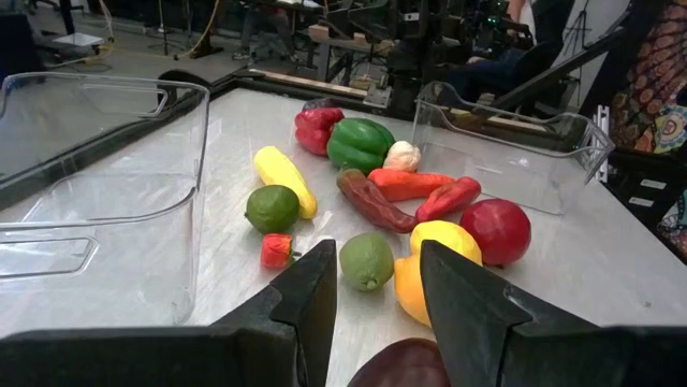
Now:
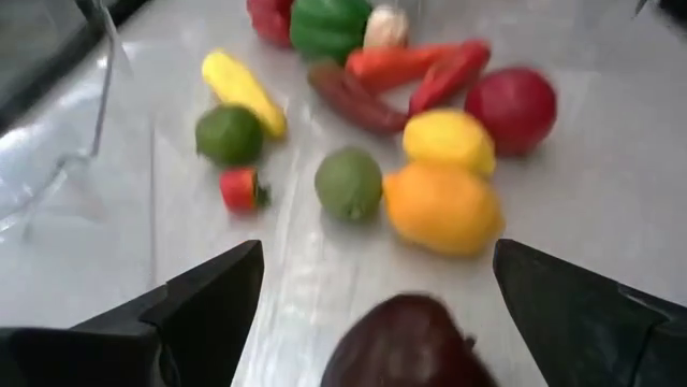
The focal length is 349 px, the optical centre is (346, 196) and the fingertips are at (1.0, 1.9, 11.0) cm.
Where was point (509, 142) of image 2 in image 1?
[493, 254]
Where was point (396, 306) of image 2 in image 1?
[407, 344]
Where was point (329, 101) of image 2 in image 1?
[352, 200]
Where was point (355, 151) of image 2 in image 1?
[376, 236]
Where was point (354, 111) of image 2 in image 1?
[374, 210]
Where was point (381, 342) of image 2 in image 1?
[395, 367]
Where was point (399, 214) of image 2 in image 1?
[404, 291]
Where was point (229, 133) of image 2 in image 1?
[277, 205]
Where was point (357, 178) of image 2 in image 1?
[377, 256]
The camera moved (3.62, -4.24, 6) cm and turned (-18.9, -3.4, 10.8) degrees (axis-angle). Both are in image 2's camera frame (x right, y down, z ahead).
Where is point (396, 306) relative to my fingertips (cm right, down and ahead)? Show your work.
Match in image 1: (407, 344)
Lens distortion: small
Without the rotation = (407, 344) rotated by (18.9, 3.4, -10.8) degrees = (438, 208)
Disparity in y = 208 - 306 = -98 px
Pixels from centre = 208 - 196 = 12 px
Depth = (focal length · move down - pixels from centre · move ahead) / disparity = (349 · (-4.24) - 12 · 6) / (-98) = (-1479.76 - 72) / (-98) = -1551.76 / (-98) = 15.8 cm
Right of the camera = (x - centre x) · depth / focal length = (396 - 346) · 15.8 / 349 = 2.3 cm
Down from the camera = (y - centre y) · depth / focal length = (306 - 196) · 15.8 / 349 = 5.0 cm
From the fingertips = (right, down, depth) - fingertips = (2.3, 5.0, 15.8) - (1.0, 1.9, 11.0) = (1.3, 3.1, 4.8) cm
Is that point where the fingertips would close? no
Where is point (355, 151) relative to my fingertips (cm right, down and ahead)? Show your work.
Match in image 1: (376, 236)
Lens distortion: small
Without the rotation = (376, 236) rotated by (18.9, 3.4, -10.8) degrees = (394, 111)
Disparity in y = 111 - 151 = -40 px
Pixels from centre = 111 - 196 = -85 px
Depth = (focal length · move down - pixels from centre · move ahead) / disparity = (349 · (-4.24) - (-85) · 6) / (-40) = (-1479.76 - (-510)) / (-40) = -969.76 / (-40) = 24.2 cm
Right of the camera = (x - centre x) · depth / focal length = (355 - 346) · 24.2 / 349 = 0.6 cm
Down from the camera = (y - centre y) · depth / focal length = (151 - 196) · 24.2 / 349 = -3.1 cm
From the fingertips = (right, down, depth) - fingertips = (0.6, -3.1, 24.2) - (1.0, 1.9, 11.0) = (-0.4, -5.0, 13.2) cm
Is that point where the fingertips would close? no
